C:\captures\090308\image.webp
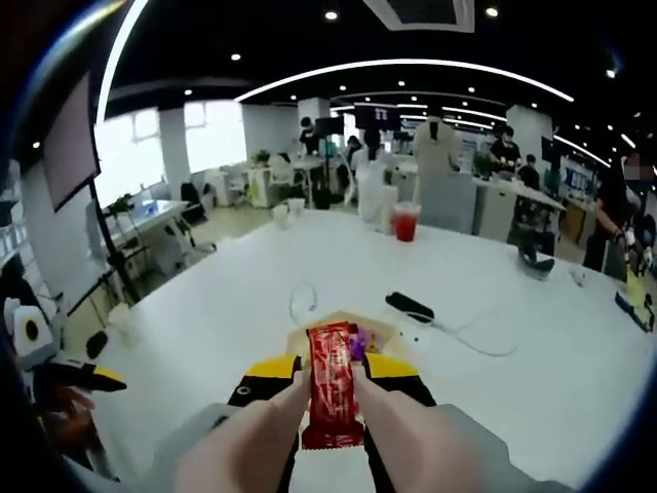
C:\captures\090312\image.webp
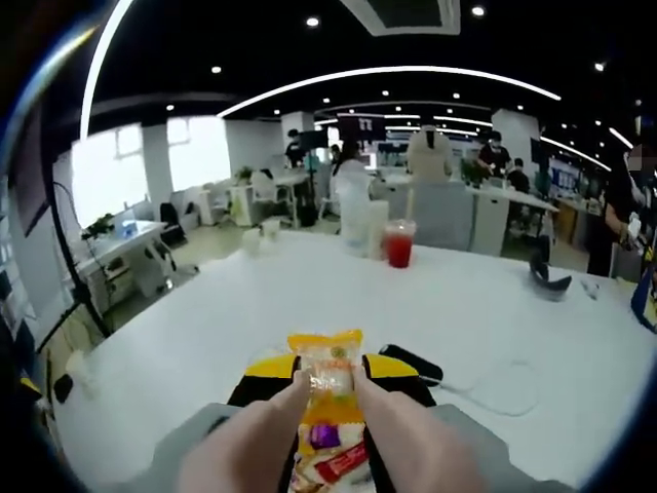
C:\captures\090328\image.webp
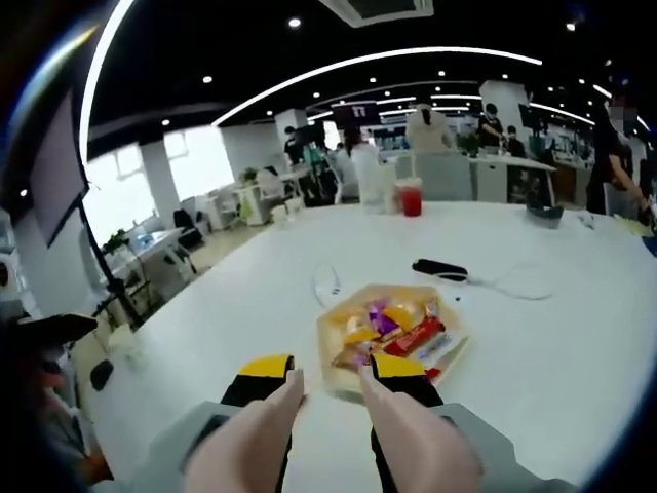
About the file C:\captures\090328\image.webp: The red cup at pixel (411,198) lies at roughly sixty-six centimetres from the camera.
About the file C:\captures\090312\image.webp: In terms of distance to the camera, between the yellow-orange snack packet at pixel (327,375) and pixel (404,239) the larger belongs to pixel (404,239).
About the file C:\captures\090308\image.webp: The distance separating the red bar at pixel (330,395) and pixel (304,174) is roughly three hundred eighty-two centimetres.
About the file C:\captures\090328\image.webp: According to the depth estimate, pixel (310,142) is three hundred forty-four centimetres from the camera.
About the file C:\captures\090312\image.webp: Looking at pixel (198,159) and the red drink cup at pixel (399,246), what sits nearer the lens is the red drink cup at pixel (399,246).
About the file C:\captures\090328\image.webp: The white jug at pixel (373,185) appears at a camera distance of seventy-four centimetres.
